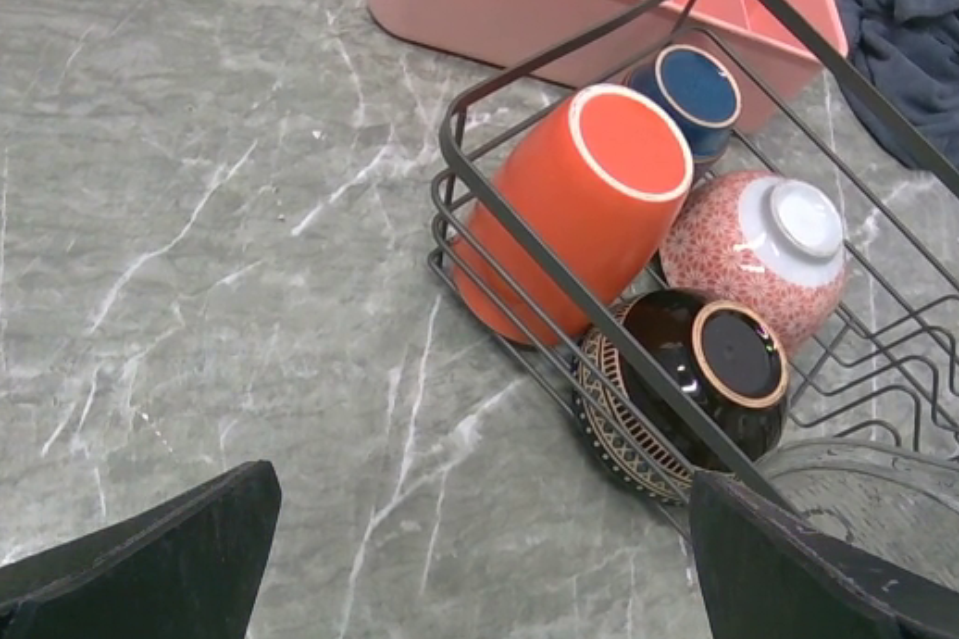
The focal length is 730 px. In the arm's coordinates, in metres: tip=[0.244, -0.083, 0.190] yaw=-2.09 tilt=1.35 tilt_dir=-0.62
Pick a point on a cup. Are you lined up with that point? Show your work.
Cup: pixel (687, 82)
Spot straight below the gripper: (330, 613)
Gap right in the image ≈ 0.127 m
Gap up in the image ≈ 0.246 m
Image right, in the arm's axes = (cos(yaw), sin(yaw)) = (cos(-2.09), sin(-2.09)) = (-0.496, -0.868)
Image up, in the arm's axes = (-sin(yaw), cos(yaw)) = (0.868, -0.496)
Move = gap right × image right + gap up × image up = 0.127 × (-0.496, -0.868) + 0.246 × (0.868, -0.496) = (0.151, -0.232) m
Target = tip + move = (0.244, -0.083) + (0.151, -0.232) = (0.395, -0.315) m
Length of the move = √(0.151² + (-0.232)²) = 0.277 m
Lined up (within 0.02 m)? 0.277 ≥ 0.02, so no
